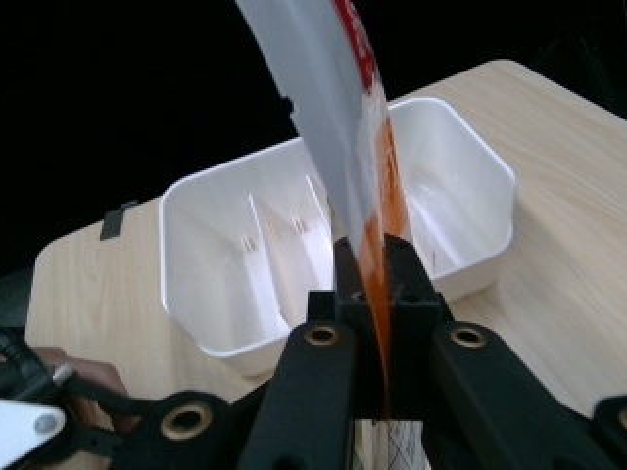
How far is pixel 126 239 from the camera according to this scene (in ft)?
1.502

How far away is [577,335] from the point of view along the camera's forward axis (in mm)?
279

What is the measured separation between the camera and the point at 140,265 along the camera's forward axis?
427 millimetres

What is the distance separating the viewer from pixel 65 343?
0.381m

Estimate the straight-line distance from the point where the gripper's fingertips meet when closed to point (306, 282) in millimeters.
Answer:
248

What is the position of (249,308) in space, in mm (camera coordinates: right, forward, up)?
(-53, 358, -61)

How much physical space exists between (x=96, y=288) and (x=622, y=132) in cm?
52.7

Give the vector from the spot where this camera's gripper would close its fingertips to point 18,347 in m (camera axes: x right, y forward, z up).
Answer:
(-0.138, 0.072, -0.041)

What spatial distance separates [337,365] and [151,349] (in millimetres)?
331

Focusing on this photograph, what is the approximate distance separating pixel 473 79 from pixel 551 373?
370 mm

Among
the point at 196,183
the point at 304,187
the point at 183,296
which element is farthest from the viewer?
the point at 304,187

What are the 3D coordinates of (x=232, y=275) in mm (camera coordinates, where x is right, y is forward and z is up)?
(-72, 382, -36)

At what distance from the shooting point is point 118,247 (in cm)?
45.3

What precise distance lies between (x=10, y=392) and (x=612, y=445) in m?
0.212

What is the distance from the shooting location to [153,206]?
0.485 meters

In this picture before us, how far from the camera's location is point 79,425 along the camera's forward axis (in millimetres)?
211

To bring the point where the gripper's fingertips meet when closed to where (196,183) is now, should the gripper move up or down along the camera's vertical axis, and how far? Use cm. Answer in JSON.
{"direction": "up", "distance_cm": 4.8}

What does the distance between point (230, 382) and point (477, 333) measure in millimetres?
279

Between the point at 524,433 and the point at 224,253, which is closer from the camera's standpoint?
the point at 524,433

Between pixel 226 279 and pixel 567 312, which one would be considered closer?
pixel 567 312

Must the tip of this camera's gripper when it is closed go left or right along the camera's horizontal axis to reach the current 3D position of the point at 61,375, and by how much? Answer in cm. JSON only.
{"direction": "left", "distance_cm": 12.5}

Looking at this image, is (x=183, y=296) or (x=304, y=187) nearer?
(x=183, y=296)

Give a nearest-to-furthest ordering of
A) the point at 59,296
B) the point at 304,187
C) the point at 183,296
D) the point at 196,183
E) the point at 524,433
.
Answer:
the point at 524,433
the point at 183,296
the point at 196,183
the point at 304,187
the point at 59,296

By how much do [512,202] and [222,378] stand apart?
0.790 feet

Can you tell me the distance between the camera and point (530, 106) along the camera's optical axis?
0.451 meters

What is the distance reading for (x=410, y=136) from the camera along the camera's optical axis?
0.365 meters

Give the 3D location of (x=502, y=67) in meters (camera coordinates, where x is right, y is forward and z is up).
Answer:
(0.231, 0.510, 0.205)
